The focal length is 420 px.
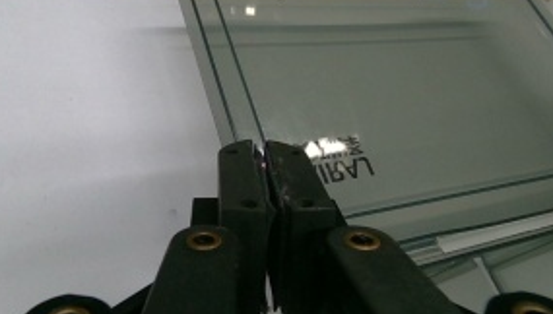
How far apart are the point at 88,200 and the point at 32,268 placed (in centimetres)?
2.6

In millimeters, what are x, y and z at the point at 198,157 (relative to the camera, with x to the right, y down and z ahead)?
(-28, 0, 151)

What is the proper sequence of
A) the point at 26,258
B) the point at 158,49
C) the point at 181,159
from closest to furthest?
the point at 26,258 → the point at 181,159 → the point at 158,49

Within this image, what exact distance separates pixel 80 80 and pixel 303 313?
12.1cm

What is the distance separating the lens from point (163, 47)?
0.176 metres

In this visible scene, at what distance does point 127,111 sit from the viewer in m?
0.152

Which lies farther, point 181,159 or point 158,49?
point 158,49

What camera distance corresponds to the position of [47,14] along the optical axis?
0.541 feet

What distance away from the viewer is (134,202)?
13.4 cm

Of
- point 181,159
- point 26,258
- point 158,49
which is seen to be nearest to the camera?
point 26,258

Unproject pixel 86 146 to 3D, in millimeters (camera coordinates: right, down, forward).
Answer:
(-65, -4, 139)

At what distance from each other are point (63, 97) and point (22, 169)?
0.106 feet

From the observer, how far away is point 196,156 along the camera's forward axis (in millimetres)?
152

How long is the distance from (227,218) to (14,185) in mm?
85

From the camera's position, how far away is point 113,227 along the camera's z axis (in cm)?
12.7

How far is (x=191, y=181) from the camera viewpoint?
0.145 metres

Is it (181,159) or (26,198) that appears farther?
(181,159)

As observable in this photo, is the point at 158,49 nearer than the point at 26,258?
No

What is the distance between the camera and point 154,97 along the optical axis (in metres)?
0.160

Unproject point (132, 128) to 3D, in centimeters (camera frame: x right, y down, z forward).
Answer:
(-5.2, -1.0, 14.9)

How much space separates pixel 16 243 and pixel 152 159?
0.050 meters

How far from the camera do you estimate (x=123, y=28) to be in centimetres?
17.5

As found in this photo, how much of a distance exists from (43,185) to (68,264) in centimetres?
2.8
